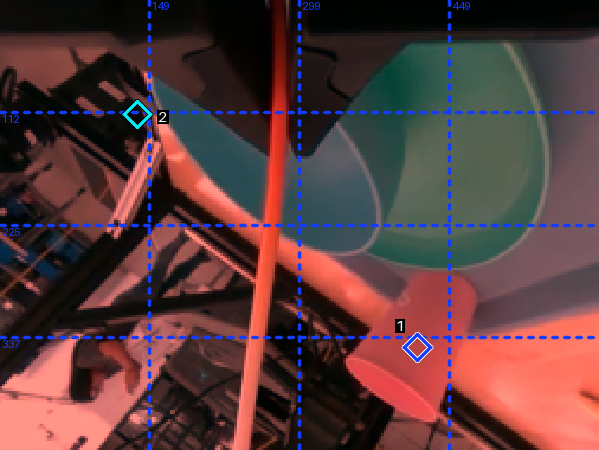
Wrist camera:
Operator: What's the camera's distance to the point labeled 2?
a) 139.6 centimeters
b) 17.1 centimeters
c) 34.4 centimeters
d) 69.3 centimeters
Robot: d)
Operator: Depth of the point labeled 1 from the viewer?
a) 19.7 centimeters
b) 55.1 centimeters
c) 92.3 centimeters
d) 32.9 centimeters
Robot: d)
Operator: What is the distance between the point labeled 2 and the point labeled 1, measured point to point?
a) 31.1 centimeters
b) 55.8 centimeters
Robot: b)
